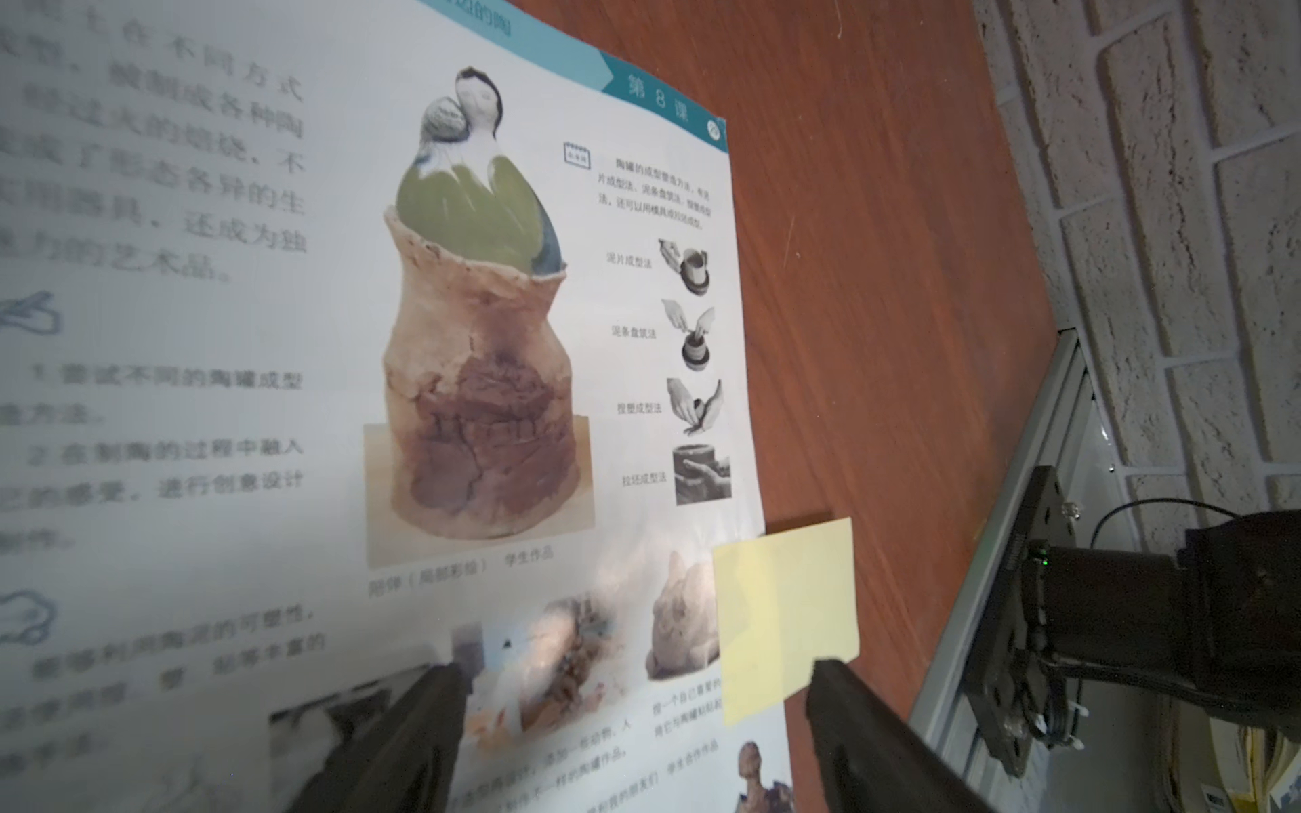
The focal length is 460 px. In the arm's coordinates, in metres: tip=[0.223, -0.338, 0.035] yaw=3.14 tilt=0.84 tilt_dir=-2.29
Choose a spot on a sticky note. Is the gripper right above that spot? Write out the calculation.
Sticky note: pixel (785, 612)
Where the gripper would land: (588, 635)
Error right in the picture ≈ 0.075 m
Error up in the picture ≈ -0.007 m, ignoring height (the point only appears above the landing spot because of the viewpoint)
Picture right, in the arm's axes = (cos(yaw), sin(yaw)) = (cos(3.14), sin(3.14)) = (-1.000, 0.002)
Picture up, in the arm's axes = (-sin(yaw), cos(yaw)) = (-0.002, -1.000)
Move = error right * picture right + error up * picture up = 0.075 * (-1.000, 0.002) + (-0.007) * (-0.002, -1.000) = (-0.075, 0.007) m
Target = tip + move = (0.223, -0.338) + (-0.075, 0.007) = (0.148, -0.331) m
Length of the move = sqrt((-0.075)^2 + 0.007^2) = 0.075 m
Lined up (within 0.02 m)? 0.075 >= 0.02, so no
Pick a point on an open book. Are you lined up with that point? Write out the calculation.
Open book: pixel (211, 282)
Where the gripper would land: (588, 635)
Error right in the picture ≈ -0.075 m
Error up in the picture ≈ 0.070 m
Picture right, in the arm's axes = (cos(yaw), sin(yaw)) = (cos(3.14), sin(3.14)) = (-1.000, 0.002)
Picture up, in the arm's axes = (-sin(yaw), cos(yaw)) = (-0.002, -1.000)
Move = error right * picture right + error up * picture up = -0.075 * (-1.000, 0.002) + 0.070 * (-0.002, -1.000) = (0.075, -0.070) m
Target = tip + move = (0.223, -0.338) + (0.075, -0.070) = (0.298, -0.408) m
Length of the move = sqrt(0.075^2 + (-0.070)^2) = 0.103 m
Lined up (within 0.02 m)? 0.103 >= 0.02, so no
